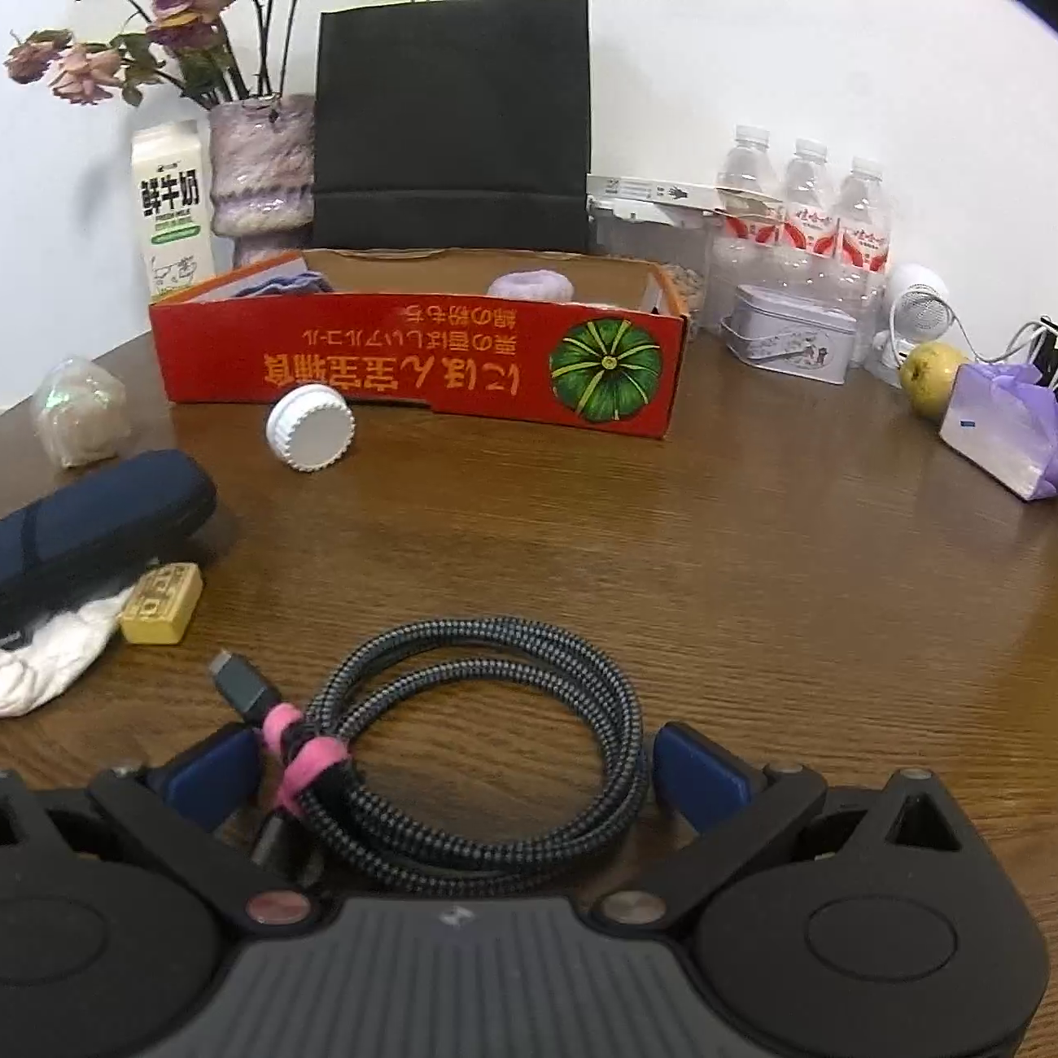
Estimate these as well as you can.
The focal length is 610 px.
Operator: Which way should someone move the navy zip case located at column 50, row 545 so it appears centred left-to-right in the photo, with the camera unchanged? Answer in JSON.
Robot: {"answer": "right"}
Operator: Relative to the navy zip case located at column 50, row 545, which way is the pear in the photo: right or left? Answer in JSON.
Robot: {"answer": "right"}
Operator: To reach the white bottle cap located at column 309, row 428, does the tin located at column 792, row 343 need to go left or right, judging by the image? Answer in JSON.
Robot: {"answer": "left"}
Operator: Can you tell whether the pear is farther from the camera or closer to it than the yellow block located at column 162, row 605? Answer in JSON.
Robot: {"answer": "farther"}
